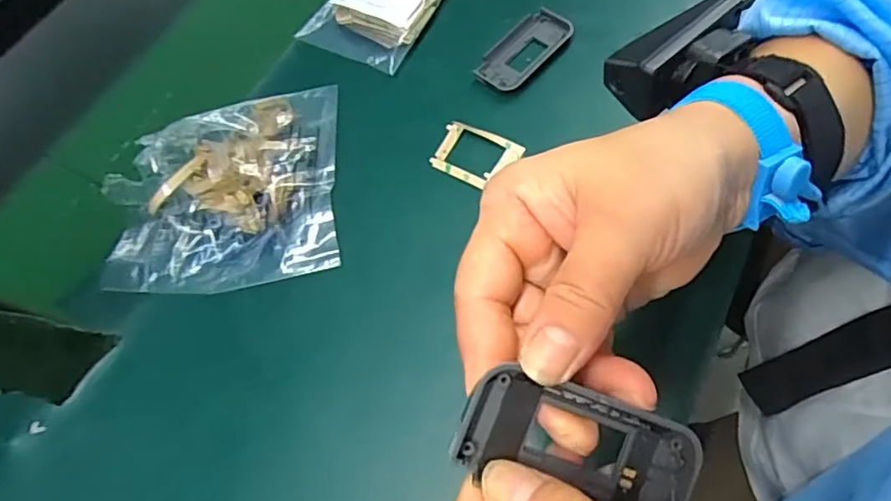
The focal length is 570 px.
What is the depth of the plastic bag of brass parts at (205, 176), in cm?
37.0
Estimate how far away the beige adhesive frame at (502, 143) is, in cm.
37.5
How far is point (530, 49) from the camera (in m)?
0.408
